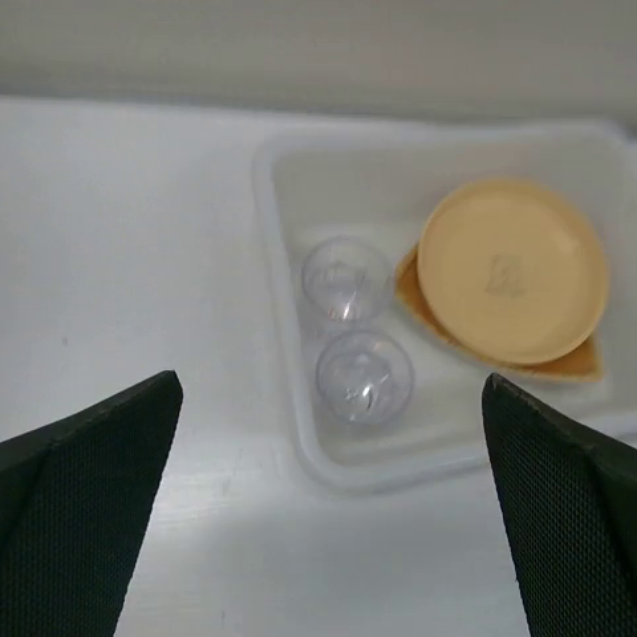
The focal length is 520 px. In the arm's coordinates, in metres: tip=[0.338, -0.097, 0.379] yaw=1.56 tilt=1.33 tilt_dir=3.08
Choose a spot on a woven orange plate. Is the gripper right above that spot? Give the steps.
Woven orange plate: at (584, 362)
Where the gripper would land: (256, 509)
Error right in the picture ≈ 0.305 m
Error up in the picture ≈ 0.137 m
Picture right, in the arm's axes = (cos(yaw), sin(yaw)) = (cos(1.56), sin(1.56)) = (0.011, 1.000)
Picture up, in the arm's axes = (-sin(yaw), cos(yaw)) = (-1.000, 0.011)
Move = error right × picture right + error up × picture up = 0.305 × (0.011, 1.000) + 0.137 × (-1.000, 0.011) = (-0.134, 0.307) m
Target = tip + move = (0.338, -0.097) + (-0.134, 0.307) = (0.204, 0.210) m
Length of the move = √((-0.134)² + 0.307²) = 0.335 m
Lined up (within 0.02 m)? 0.335 ≥ 0.02, so no
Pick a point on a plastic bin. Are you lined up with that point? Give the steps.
Plastic bin: at (275, 252)
Where the gripper would land: (256, 509)
Error right in the picture ≈ -0.007 m (measured in the arm's xy plane; from this camera angle, the point appears right of the landing spot)
Error up in the picture ≈ 0.180 m
Picture right, in the arm's axes = (cos(yaw), sin(yaw)) = (cos(1.56), sin(1.56)) = (0.011, 1.000)
Picture up, in the arm's axes = (-sin(yaw), cos(yaw)) = (-1.000, 0.011)
Move = error right × picture right + error up × picture up = -0.007 × (0.011, 1.000) + 0.180 × (-1.000, 0.011) = (-0.180, -0.005) m
Target = tip + move = (0.338, -0.097) + (-0.180, -0.005) = (0.158, -0.102) m
Length of the move = √((-0.180)² + (-0.005)²) = 0.180 m
Lined up (within 0.02 m)? 0.180 ≥ 0.02, so no
